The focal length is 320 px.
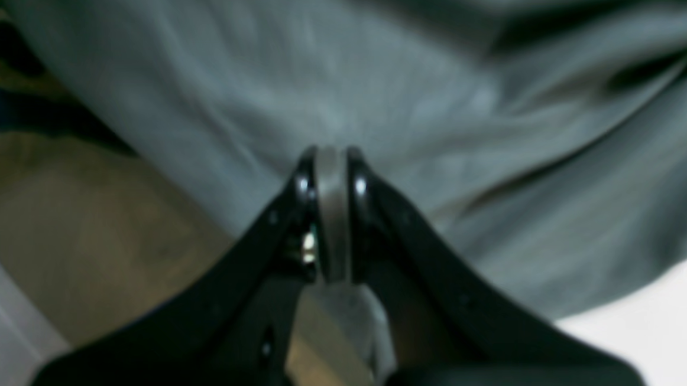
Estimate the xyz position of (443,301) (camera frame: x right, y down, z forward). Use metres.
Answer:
(0.017, 0.019, 0.057)

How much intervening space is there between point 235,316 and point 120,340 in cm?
1.7

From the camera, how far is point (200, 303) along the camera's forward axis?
0.185 feet

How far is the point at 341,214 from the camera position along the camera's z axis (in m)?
0.090

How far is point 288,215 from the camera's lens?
0.270 feet

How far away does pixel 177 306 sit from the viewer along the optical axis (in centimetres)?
5.6

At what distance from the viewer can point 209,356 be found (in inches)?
1.88

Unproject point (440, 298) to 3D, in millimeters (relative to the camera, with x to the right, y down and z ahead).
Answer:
(17, 19, 57)

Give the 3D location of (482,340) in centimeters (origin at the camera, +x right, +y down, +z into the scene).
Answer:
(2.1, 2.2, 4.9)

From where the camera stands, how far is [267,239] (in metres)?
0.074

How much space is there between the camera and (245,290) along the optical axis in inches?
2.35

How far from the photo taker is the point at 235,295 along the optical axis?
58mm

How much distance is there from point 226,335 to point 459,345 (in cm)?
3.7

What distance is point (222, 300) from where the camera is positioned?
57 mm
